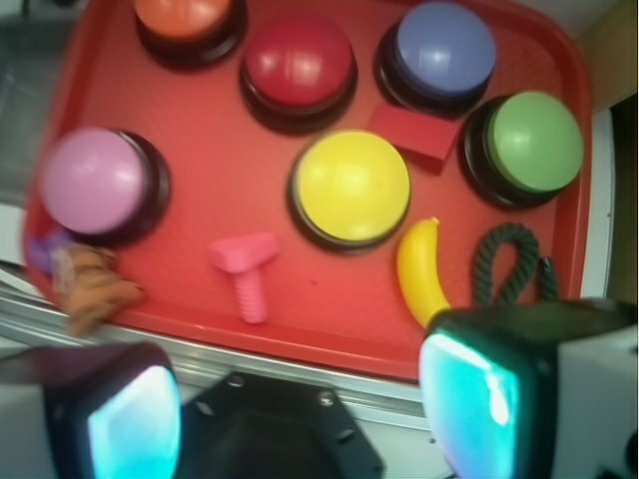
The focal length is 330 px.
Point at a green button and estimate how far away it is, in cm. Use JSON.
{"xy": [535, 142], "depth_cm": 21.1}
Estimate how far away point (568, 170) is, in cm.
21.2
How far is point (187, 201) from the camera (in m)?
0.24
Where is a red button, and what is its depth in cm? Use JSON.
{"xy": [298, 60], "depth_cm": 21.0}
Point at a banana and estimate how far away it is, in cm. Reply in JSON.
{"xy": [420, 286], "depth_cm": 22.4}
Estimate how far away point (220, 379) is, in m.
0.22
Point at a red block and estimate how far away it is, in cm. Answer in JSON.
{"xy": [429, 135], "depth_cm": 22.5}
